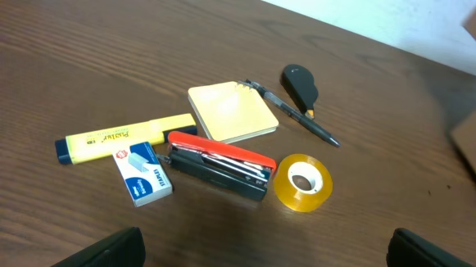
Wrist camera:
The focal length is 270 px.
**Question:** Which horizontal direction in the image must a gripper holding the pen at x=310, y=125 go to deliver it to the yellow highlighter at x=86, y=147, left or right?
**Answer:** left

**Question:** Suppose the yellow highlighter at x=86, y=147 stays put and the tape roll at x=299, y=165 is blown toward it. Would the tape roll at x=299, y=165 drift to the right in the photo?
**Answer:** no

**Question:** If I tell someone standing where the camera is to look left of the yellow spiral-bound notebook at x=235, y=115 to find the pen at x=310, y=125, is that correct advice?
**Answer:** no

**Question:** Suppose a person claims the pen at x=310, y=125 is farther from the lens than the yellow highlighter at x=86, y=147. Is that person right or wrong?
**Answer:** right

